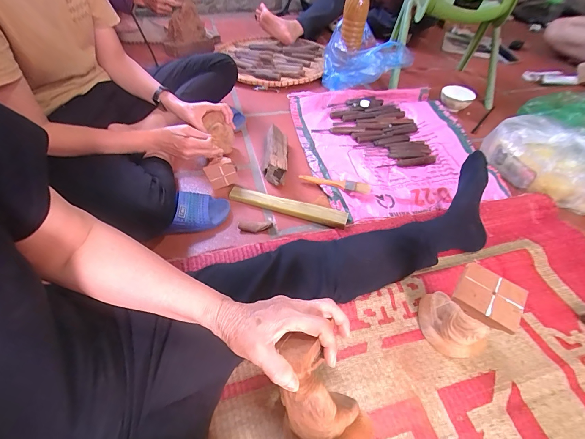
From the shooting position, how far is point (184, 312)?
1.137ft

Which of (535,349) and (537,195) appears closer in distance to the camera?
(535,349)

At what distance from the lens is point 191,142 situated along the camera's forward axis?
0.65 m

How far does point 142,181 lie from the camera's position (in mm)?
579

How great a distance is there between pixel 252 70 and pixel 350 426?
44.06 inches

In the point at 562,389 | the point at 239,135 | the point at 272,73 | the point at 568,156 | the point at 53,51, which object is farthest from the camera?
the point at 272,73

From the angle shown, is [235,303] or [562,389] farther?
[562,389]

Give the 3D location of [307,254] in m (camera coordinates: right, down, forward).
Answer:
(0.025, 0.057, 0.497)

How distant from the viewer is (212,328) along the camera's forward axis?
0.35 m

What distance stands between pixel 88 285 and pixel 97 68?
0.65 meters

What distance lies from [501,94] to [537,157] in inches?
18.75

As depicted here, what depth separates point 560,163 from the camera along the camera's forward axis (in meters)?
0.68

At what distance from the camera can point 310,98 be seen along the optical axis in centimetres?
101.9

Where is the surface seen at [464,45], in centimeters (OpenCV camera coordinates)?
(77.9, -78.5, 137.5)

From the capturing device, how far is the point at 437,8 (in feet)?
2.94

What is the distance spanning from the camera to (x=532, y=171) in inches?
28.50

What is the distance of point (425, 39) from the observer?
52.35 inches

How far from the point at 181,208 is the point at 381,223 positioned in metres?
0.44

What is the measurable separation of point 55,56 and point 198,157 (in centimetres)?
33.1

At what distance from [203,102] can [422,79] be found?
0.95 meters

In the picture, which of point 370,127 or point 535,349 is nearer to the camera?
point 535,349

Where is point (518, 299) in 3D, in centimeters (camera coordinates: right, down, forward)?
(29.8, 10.6, 40.2)

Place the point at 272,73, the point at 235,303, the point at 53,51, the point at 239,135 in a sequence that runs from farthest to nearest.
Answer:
the point at 272,73 → the point at 239,135 → the point at 53,51 → the point at 235,303
